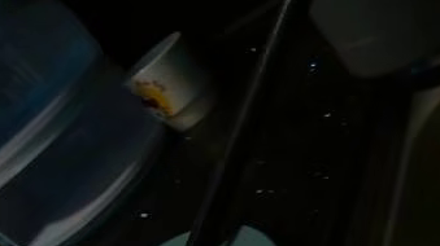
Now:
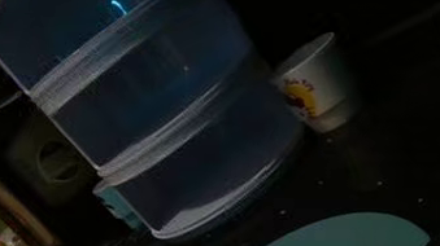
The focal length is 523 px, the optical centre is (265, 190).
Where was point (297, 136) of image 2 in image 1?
[157, 137]
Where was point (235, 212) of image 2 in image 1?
[101, 221]
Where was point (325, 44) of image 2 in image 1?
[171, 44]
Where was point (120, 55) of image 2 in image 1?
out of view
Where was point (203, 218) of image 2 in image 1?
[69, 230]
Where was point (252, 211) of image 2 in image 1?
[117, 217]
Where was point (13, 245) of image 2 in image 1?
out of view
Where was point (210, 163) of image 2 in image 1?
[71, 173]
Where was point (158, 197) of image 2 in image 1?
[21, 214]
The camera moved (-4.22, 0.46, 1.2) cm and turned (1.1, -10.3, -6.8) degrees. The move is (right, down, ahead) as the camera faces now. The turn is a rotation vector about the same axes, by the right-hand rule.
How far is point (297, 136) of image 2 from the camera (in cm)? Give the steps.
Same point in image 1: (157, 137)
Lens distortion: small
Without the rotation = (157, 137) rotated by (-1.1, 10.3, 6.8) degrees = (259, 141)
Shift in x = 259 − 297 = -38 px
Pixels from centre = 259 − 265 = -6 px
Depth = (focal length × move right − pixels from centre × move ahead) ÷ shift = (523 × (-4.22) − (-6) × 1.2) ÷ (-38) = (-2207.06 − (-7.2)) ÷ (-38) = -2199.86 ÷ (-38) = 57.9 cm
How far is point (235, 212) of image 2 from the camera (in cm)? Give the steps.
Same point in image 1: (101, 221)
Lens distortion: small
Without the rotation = (101, 221) rotated by (-1.1, 10.3, 6.8) degrees = (196, 216)
Shift in x = 196 − 235 = -39 px
Pixels from centre = 196 − 265 = -69 px
Depth = (focal length × move right − pixels from centre × move ahead) ÷ shift = (523 × (-4.22) − (-69) × 1.2) ÷ (-39) = (-2207.06 − (-82.8)) ÷ (-39) = -2124.26 ÷ (-39) = 54.5 cm
